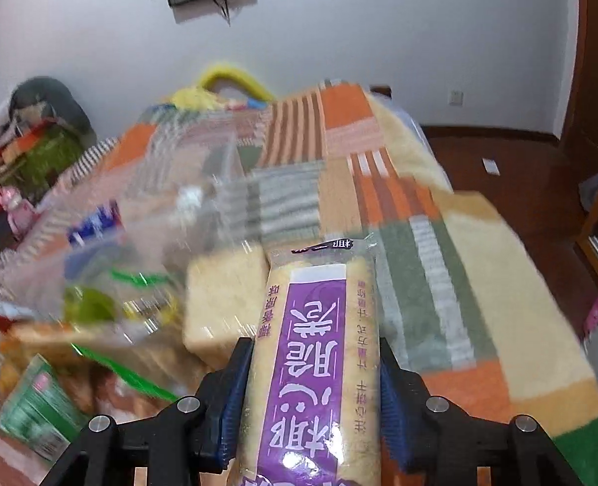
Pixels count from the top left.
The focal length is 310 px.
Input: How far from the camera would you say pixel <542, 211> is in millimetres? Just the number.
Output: 1106
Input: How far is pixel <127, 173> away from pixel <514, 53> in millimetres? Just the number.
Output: 1970
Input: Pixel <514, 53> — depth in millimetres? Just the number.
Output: 1192
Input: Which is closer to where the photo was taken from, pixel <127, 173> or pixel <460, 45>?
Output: pixel <127, 173>
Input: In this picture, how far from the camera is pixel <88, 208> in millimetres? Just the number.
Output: 573
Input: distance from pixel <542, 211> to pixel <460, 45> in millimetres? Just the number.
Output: 966
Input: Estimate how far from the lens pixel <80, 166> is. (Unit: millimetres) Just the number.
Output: 963
